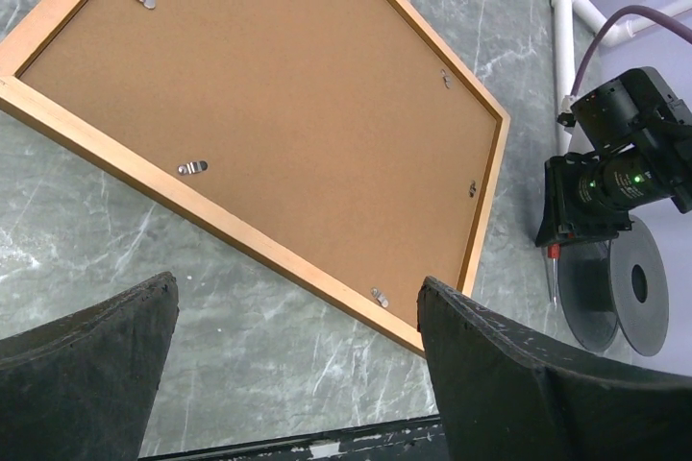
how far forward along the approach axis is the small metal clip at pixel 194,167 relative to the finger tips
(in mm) 143 mm
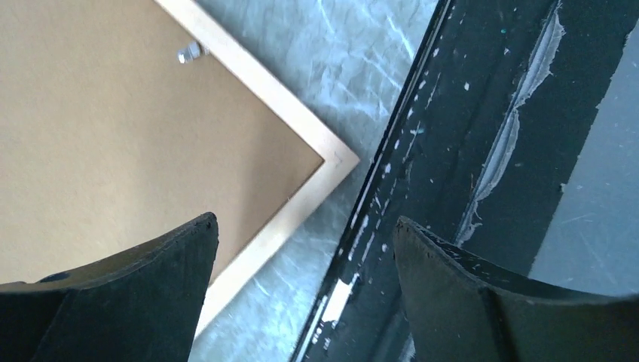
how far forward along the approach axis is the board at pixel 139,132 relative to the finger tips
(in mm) 67 mm
